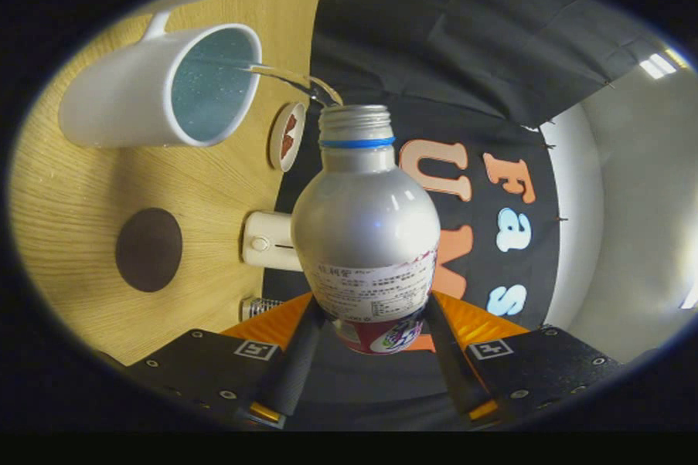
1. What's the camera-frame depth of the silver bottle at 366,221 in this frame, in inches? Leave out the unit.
3.5
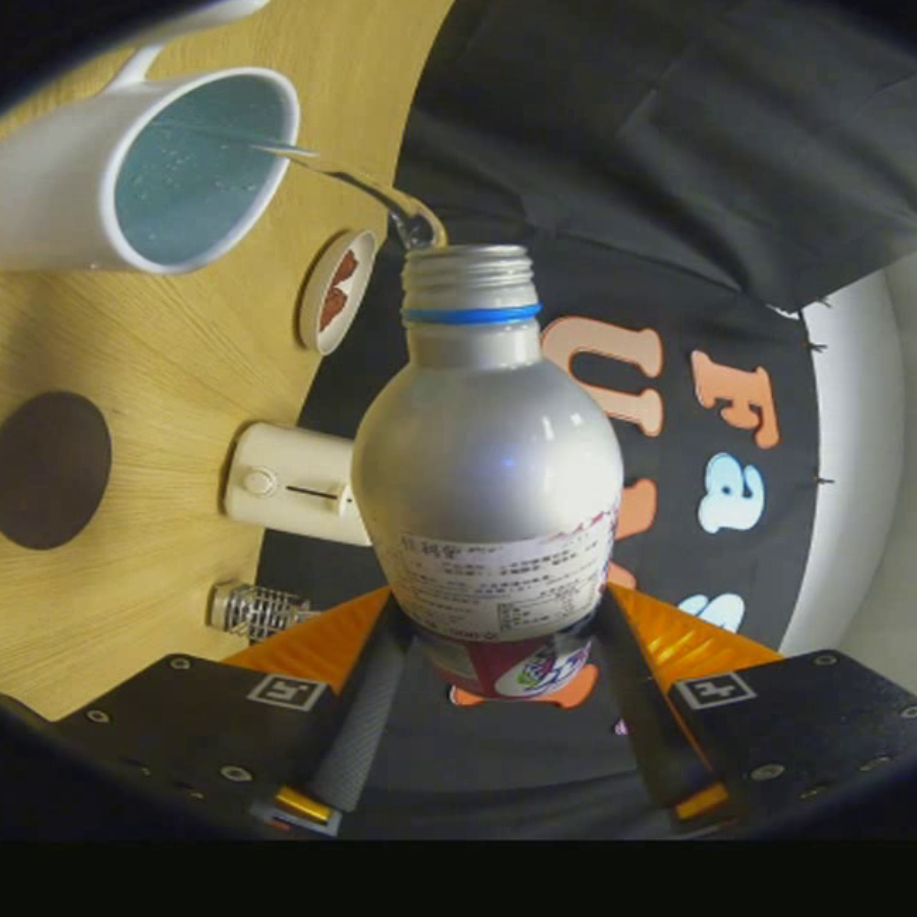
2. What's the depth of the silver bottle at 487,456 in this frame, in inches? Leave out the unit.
3.5
